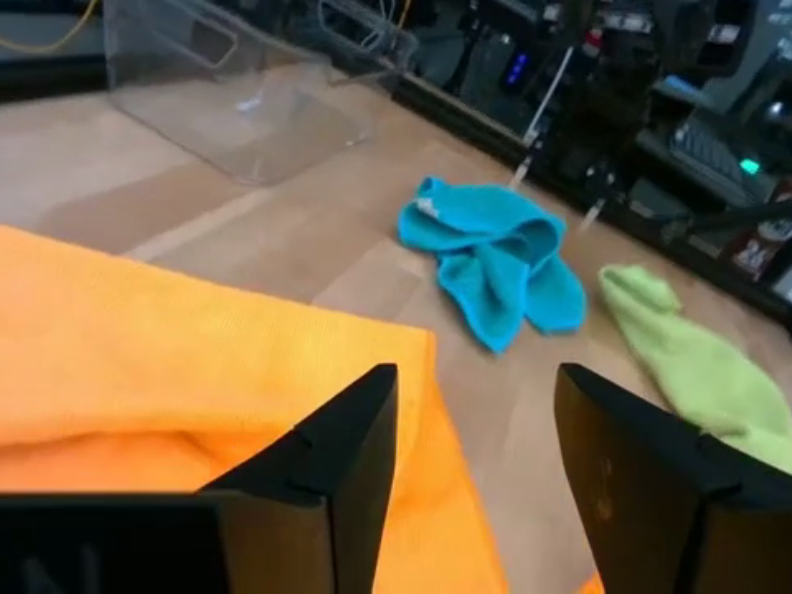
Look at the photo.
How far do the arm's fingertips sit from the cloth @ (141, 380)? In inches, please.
7

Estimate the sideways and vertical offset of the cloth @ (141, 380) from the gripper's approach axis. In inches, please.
left: 5, down: 2

